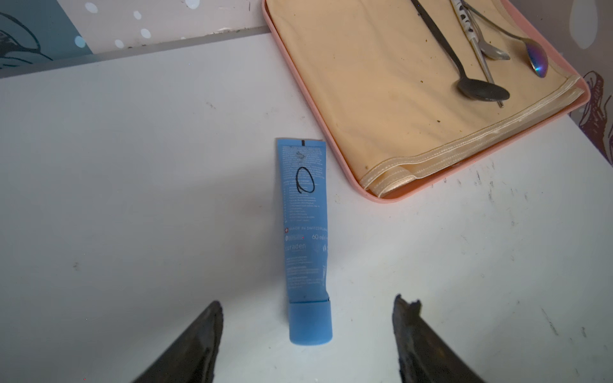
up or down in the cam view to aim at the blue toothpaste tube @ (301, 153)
up
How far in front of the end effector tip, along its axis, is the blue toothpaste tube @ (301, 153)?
~12.1 cm
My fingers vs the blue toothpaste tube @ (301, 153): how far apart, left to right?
left by 0.4 cm
